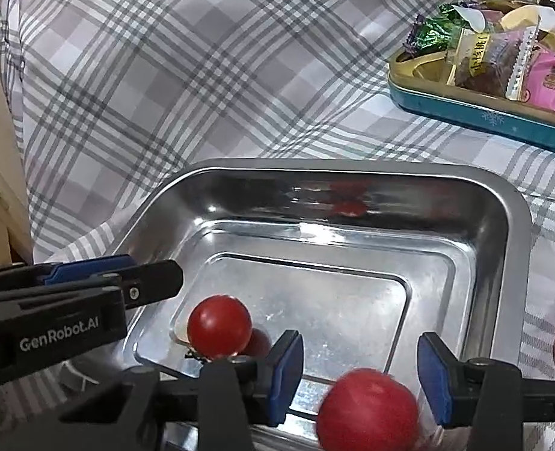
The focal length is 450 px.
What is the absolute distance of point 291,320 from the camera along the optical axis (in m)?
0.242

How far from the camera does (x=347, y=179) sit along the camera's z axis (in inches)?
10.44

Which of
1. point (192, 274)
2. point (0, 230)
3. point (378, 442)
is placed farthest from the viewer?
point (0, 230)

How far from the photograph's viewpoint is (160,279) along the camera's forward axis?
200mm

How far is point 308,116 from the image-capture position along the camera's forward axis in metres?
0.392

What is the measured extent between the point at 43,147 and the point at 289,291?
25.6cm

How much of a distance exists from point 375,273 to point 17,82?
0.422 metres

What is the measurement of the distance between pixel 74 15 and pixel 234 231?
10.02 inches

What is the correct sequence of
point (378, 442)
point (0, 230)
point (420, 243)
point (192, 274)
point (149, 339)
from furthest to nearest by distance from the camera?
point (0, 230), point (192, 274), point (149, 339), point (420, 243), point (378, 442)

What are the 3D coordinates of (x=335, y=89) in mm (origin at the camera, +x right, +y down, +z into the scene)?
(50, -124, 395)

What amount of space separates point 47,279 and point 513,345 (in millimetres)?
215

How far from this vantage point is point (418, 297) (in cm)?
22.1

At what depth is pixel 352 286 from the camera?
0.243 m

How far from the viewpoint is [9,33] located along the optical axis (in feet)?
1.227

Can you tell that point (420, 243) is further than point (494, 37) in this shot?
No

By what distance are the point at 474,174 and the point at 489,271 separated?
2.23 inches

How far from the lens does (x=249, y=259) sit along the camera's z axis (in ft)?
0.951

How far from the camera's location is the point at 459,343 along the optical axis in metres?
0.194

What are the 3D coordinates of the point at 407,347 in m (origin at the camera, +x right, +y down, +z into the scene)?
(0.062, 0.060, 0.205)

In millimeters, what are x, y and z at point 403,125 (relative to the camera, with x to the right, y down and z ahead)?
(98, -80, 340)

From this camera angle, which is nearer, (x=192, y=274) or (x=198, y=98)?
(x=192, y=274)

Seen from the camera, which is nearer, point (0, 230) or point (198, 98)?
point (198, 98)

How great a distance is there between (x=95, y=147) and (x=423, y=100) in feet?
0.919
